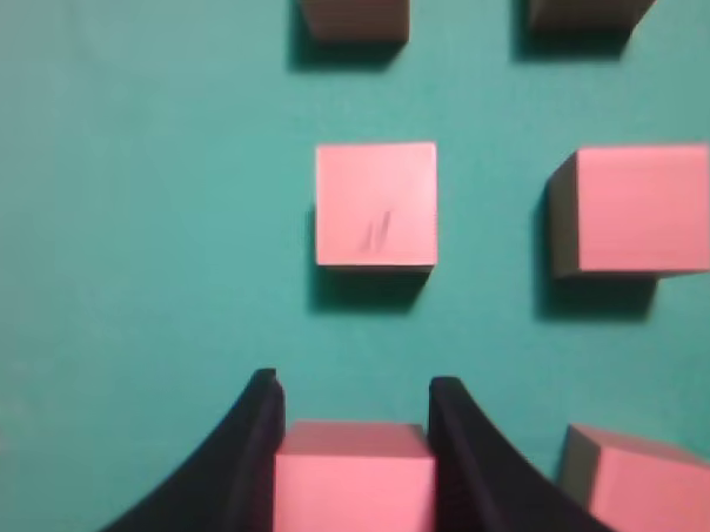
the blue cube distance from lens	blue cube not found
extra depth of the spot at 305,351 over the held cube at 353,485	7.5 cm
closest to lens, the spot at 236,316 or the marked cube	the marked cube
